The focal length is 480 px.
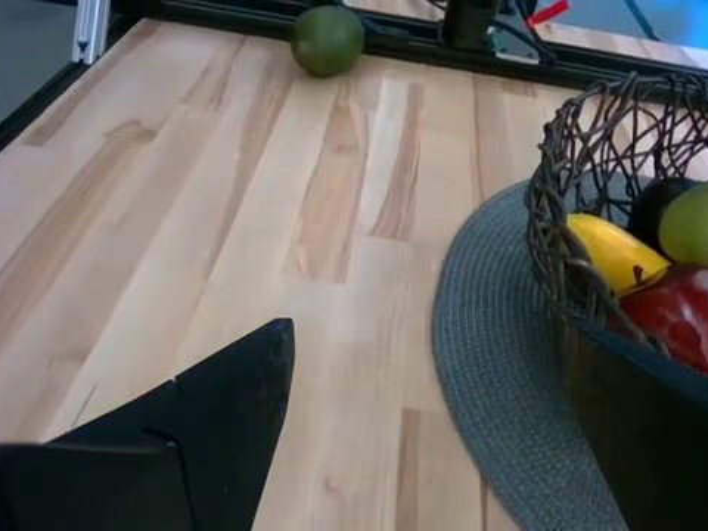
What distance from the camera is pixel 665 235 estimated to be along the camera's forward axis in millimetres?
277

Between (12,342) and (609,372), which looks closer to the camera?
(609,372)

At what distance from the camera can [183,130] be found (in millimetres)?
421

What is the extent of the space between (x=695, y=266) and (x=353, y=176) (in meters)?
0.253

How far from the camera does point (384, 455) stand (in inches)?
9.92

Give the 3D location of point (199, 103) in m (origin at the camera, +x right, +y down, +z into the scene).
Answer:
(-0.139, -0.147, 0.449)

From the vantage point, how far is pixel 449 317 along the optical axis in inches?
12.12

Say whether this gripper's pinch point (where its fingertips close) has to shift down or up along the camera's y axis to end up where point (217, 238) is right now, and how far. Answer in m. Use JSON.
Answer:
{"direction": "up", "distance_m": 0.037}

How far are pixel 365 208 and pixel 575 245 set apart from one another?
19.4 cm

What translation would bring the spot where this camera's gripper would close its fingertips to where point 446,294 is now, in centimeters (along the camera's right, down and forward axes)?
(4.2, 0.1, 21.3)

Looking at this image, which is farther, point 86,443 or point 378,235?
point 378,235

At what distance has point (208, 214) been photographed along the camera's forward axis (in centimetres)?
35.9

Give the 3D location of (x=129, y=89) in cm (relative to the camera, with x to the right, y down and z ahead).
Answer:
(-20.5, -16.2, 45.6)

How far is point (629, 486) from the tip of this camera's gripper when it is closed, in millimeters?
45

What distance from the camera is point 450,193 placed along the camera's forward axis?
39.3 centimetres

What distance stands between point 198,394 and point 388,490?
197 millimetres

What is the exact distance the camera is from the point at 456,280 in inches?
12.95

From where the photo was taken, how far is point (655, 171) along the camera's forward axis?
35.5cm

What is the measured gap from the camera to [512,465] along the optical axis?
0.248 metres

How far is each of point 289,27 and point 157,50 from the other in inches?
5.53

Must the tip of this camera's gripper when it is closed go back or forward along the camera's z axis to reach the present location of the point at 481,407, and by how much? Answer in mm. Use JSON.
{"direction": "forward", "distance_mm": 161}

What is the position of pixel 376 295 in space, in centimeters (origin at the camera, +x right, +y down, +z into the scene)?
(1.6, 2.0, 32.0)

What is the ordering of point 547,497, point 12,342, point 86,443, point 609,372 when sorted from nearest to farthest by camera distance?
point 86,443 < point 609,372 < point 547,497 < point 12,342

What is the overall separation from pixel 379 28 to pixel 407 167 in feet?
0.718

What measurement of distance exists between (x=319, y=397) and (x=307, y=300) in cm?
6.8

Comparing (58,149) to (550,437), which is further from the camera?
(58,149)

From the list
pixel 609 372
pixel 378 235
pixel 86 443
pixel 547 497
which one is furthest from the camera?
pixel 378 235
